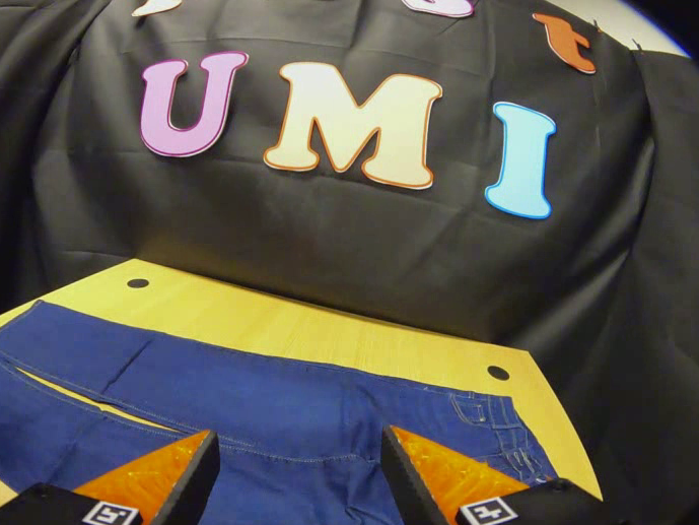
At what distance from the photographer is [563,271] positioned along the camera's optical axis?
27.79 inches

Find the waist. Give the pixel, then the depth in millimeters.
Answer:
(494,416), 455 millimeters

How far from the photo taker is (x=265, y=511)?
22.1 centimetres

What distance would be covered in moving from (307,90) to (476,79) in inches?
15.76

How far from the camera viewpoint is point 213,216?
697 mm

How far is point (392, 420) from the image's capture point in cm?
40.7

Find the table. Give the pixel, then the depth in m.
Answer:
(301,335), 0.601 m

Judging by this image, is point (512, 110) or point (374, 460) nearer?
point (374, 460)

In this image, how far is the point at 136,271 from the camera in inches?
27.54

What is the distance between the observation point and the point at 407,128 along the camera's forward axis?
2.117ft

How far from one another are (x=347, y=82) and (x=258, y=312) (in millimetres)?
607

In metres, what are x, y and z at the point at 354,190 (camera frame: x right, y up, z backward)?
(0.014, 0.172, -0.675)

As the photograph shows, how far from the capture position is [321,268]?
28.43 inches

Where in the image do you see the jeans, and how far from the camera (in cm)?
(261, 416), 35.6 cm

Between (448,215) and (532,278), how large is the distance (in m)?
0.28

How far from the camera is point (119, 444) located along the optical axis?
0.772ft

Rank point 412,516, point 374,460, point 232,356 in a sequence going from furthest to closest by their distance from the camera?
point 232,356 → point 374,460 → point 412,516

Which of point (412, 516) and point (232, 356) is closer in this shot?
point (412, 516)

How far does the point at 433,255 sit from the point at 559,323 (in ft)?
1.46

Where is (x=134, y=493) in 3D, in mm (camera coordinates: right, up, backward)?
(-70, -87, -64)
